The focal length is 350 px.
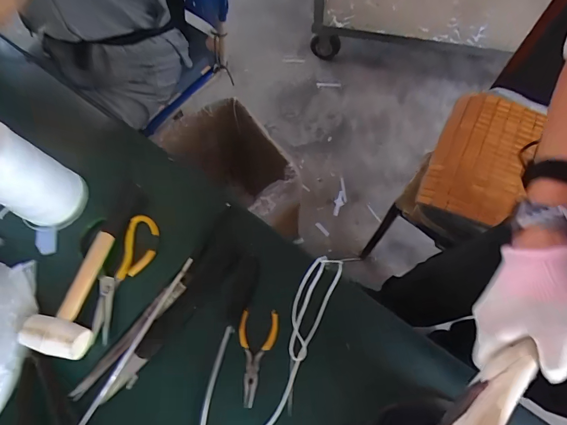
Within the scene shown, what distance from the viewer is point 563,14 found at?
29.51 inches

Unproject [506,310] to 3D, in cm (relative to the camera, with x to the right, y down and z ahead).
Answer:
(20.4, 9.0, 32.5)

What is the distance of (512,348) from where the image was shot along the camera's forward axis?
1.051 feet

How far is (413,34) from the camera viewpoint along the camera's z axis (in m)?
1.681

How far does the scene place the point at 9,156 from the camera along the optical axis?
477 mm

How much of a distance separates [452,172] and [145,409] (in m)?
0.739

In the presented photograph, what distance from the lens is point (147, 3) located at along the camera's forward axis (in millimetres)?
807

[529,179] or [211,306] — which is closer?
[529,179]

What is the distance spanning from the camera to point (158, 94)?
98.8 cm

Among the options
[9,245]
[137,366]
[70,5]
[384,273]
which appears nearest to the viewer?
[137,366]

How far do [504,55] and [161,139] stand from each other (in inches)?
70.17

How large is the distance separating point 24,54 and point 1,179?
1.296 ft

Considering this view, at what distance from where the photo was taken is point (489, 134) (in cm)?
86.0

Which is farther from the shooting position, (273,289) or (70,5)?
(70,5)

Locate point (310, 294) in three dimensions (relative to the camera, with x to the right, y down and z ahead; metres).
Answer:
(0.040, 0.120, 0.517)

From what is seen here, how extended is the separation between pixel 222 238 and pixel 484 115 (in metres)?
0.741

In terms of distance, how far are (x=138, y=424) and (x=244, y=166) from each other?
957 mm

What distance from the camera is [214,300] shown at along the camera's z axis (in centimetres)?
50.5

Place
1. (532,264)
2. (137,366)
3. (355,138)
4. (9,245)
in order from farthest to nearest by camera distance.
(355,138) → (9,245) → (137,366) → (532,264)

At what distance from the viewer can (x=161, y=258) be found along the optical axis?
0.536 m

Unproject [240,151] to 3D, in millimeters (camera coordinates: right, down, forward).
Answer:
(-148, -211, 1224)

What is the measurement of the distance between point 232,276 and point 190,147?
0.749 meters

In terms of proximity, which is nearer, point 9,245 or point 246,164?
point 9,245
